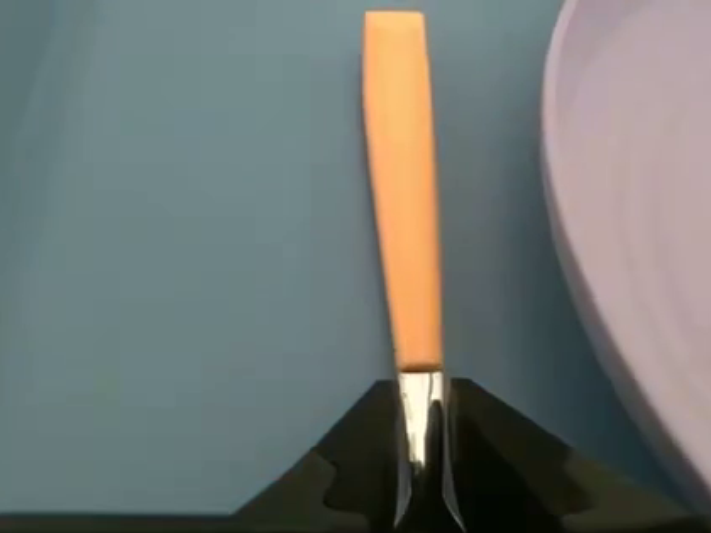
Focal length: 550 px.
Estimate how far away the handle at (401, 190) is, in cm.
13.1
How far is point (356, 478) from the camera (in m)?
0.067
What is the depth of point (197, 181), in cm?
13.9
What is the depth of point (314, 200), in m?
0.138
